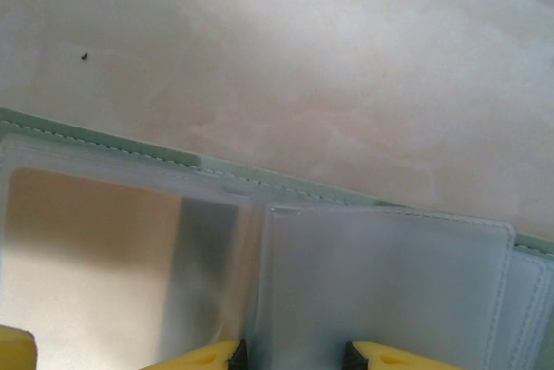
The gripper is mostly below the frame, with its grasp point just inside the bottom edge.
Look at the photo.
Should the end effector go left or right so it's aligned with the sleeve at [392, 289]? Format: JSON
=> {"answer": "right"}
